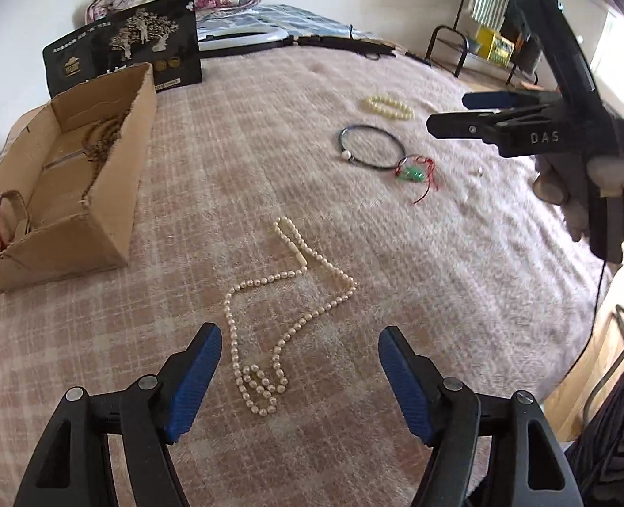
The distance between the lens and the cardboard box at (116, 209) is 6 inches.
The distance between the lens and point (193, 382) is 3 inches.
The distance between the lens and point (465, 117) is 6 inches.
